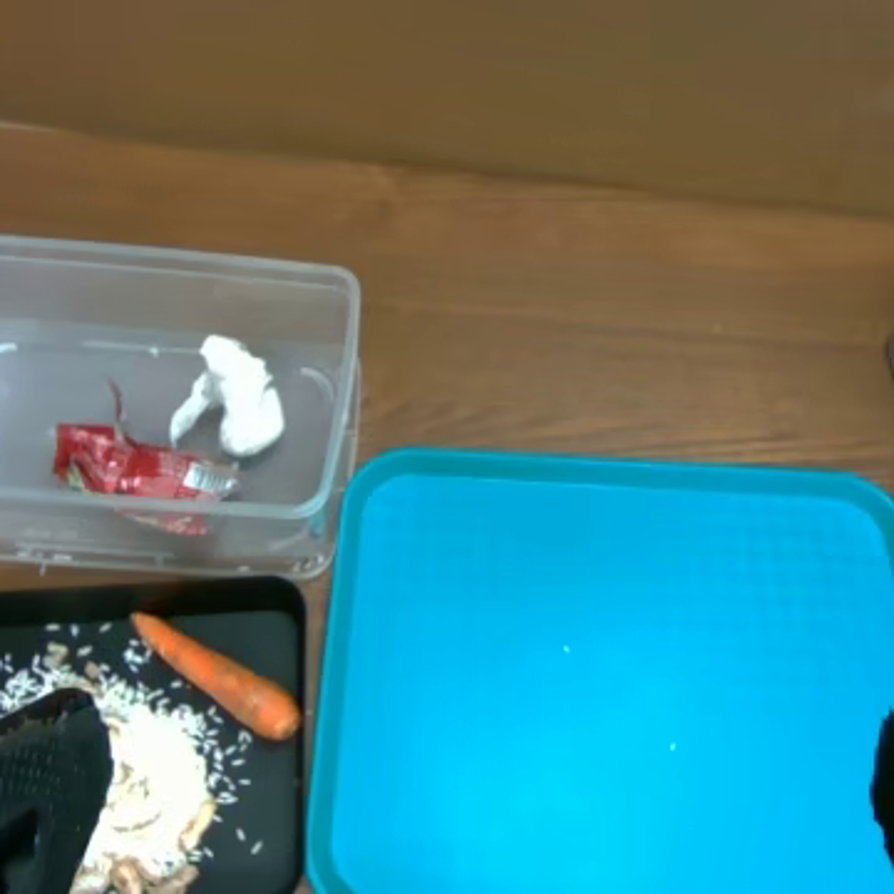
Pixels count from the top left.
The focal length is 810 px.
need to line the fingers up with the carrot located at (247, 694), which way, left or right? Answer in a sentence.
Relative to the gripper, the carrot located at (247, 694) is on the left.
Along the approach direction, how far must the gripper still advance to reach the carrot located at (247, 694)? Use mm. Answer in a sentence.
Counting only the direction the gripper points, the carrot located at (247, 694) is ahead of the jaw tips by 296 mm.
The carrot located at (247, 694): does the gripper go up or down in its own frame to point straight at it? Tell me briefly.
Go down.
